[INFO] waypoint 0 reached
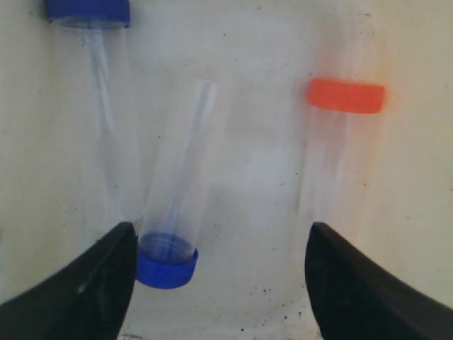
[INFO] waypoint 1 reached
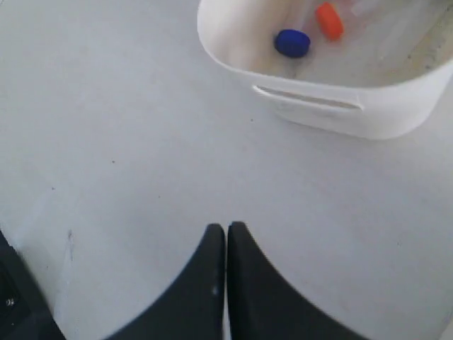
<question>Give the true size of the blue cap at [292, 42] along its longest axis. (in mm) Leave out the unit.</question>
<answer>37</answer>
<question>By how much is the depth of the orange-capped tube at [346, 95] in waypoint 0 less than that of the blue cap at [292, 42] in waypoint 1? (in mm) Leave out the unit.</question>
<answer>180</answer>
